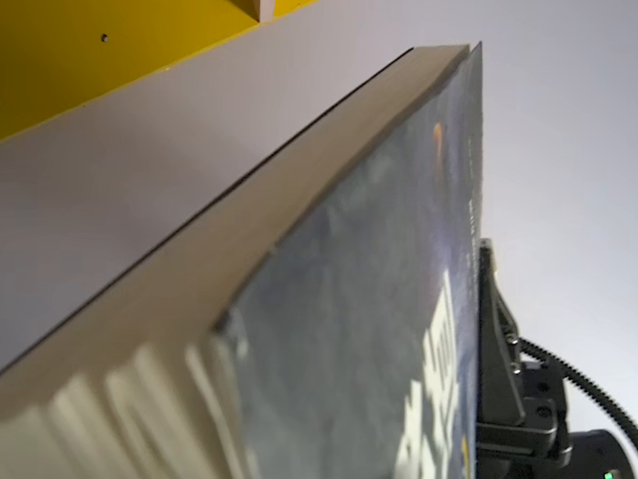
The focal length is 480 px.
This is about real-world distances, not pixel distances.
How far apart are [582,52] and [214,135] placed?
421 millimetres

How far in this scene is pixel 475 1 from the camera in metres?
0.562

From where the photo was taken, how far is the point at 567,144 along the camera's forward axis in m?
0.568

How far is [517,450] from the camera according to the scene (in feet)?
0.763

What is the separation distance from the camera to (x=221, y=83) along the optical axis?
0.527m

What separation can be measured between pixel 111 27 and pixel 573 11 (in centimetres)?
49.0

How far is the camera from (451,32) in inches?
22.00

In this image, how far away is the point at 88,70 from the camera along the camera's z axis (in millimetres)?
401

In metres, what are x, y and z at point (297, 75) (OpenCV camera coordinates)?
(-0.024, -0.164, 0.539)

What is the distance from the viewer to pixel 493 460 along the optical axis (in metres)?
0.249

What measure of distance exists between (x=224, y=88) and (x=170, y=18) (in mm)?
127

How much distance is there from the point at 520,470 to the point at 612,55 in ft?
1.598

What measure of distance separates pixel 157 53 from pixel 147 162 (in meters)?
0.132

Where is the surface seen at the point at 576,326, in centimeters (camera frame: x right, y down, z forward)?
(29.5, 9.6, 56.1)

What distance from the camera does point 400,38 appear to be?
1.814 ft

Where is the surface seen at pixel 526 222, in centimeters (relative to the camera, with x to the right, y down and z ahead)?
(23.5, -1.5, 56.1)

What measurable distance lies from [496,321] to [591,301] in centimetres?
40.0

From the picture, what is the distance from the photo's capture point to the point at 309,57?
54.1 centimetres
